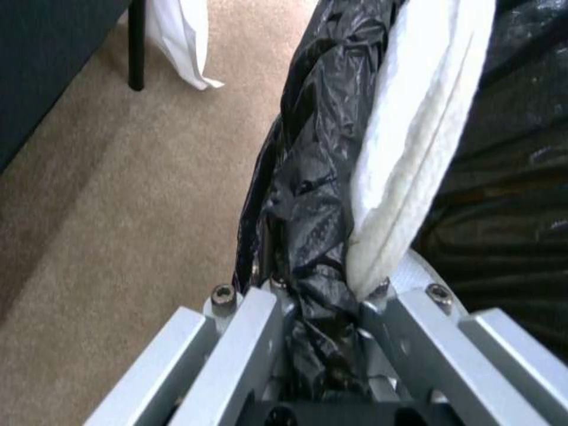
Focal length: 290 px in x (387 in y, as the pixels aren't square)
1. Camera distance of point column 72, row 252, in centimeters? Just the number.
40
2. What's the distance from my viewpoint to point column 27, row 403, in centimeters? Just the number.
34
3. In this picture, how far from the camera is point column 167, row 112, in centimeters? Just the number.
54
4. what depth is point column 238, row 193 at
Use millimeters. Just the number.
550
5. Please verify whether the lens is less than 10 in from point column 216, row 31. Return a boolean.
False
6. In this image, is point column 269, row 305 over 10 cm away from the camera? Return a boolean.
False
